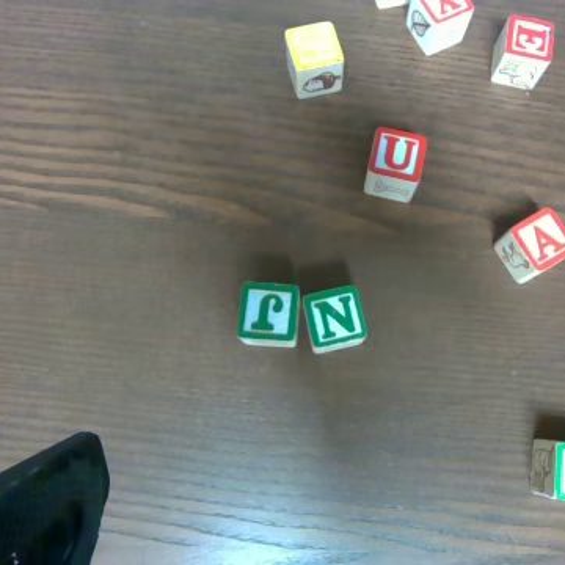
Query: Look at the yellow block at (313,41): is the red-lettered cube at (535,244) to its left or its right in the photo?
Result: Right
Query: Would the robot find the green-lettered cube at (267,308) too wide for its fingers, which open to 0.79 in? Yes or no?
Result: Yes
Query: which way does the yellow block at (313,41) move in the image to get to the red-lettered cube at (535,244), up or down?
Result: Down
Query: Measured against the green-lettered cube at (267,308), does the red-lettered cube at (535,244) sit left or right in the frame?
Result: Right
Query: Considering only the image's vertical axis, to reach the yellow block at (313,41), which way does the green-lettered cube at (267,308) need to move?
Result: Up
